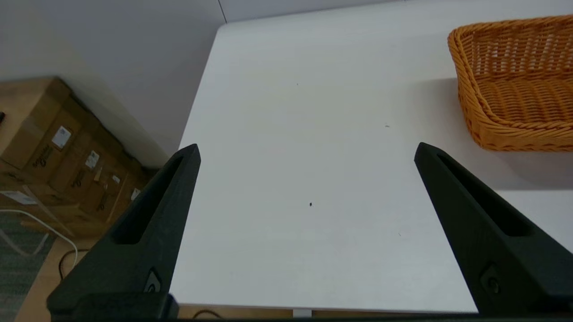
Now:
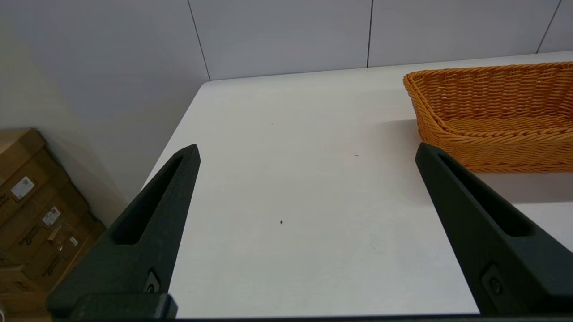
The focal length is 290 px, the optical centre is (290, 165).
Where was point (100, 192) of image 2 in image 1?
[130, 134]
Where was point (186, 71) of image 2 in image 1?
[199, 14]
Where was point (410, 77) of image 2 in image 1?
[457, 35]
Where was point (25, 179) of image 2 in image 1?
[61, 128]
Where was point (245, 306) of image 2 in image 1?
[281, 287]
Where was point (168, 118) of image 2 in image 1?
[186, 64]
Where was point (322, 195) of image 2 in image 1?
[351, 174]
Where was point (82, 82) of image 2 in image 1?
[93, 30]
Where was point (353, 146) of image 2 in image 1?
[385, 114]
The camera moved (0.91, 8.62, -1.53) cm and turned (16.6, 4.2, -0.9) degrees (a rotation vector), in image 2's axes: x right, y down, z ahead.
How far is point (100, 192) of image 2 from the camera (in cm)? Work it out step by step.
In image 1: (130, 134)
Lens distortion: small
Corrected for the turn = (130, 134) rotated by (-16.6, -4.2, 0.9) degrees = (99, 216)
Parallax in y = 216 - 192 = 24 px
Pixels from centre = 216 - 165 = 51 px
Depth = (focal length * move down - pixels from centre * move ahead) / parallax = (290 * 8.62 - 51 * (-1.53)) / 24 = (2499.8 - (-78.03)) / 24 = 2577.83 / 24 = 107.4 cm
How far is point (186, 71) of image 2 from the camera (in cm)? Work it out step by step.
In image 1: (199, 14)
Lens distortion: small
Corrected for the turn = (199, 14) rotated by (-16.6, -4.2, 0.9) degrees = (187, 105)
Parallax in y = 105 - 71 = 34 px
Pixels from centre = 105 - 165 = -60 px
Depth = (focal length * move down - pixels from centre * move ahead) / parallax = (290 * 8.62 - (-60) * (-1.53)) / 34 = (2499.8 - 91.8) / 34 = 2408 / 34 = 70.8 cm
